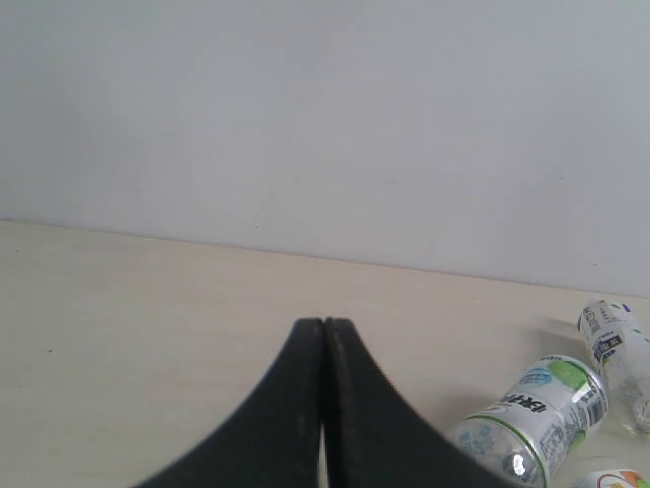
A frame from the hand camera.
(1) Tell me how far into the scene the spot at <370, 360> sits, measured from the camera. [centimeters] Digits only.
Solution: 9.5
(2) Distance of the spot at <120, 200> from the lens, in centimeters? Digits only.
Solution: 66.7
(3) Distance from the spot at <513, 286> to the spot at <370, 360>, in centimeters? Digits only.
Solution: 69.4
